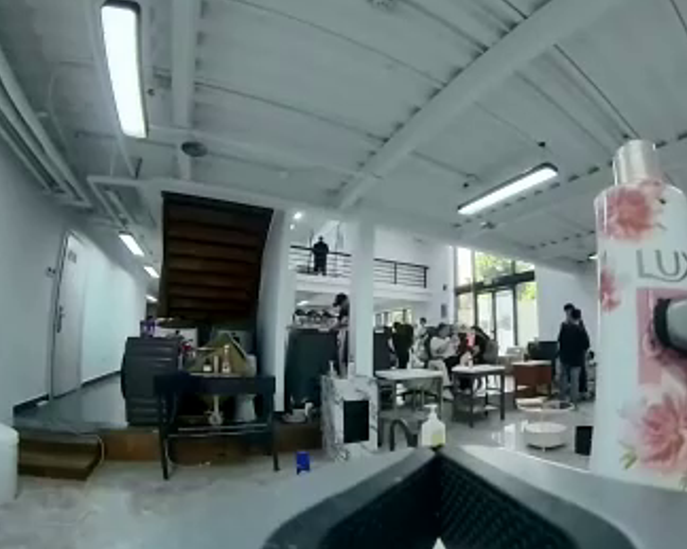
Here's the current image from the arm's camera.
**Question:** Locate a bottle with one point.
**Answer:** (643,338)

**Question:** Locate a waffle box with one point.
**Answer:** There isn't a waffle box in this view.

